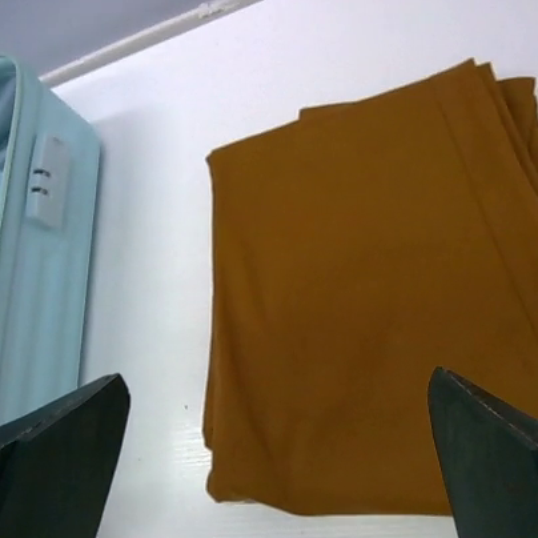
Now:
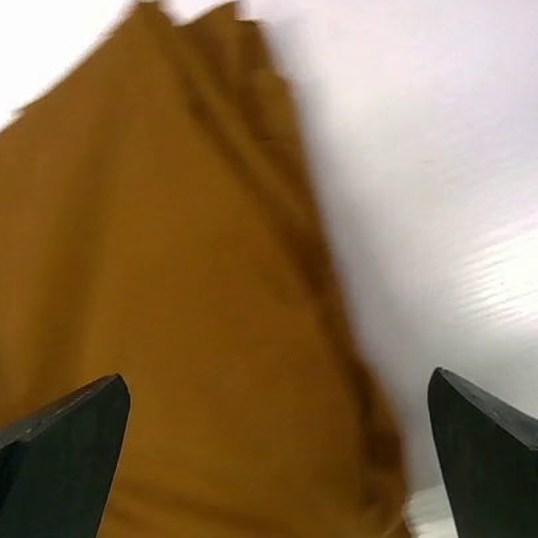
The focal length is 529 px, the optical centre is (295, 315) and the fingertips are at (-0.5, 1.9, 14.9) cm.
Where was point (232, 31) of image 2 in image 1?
[526, 98]
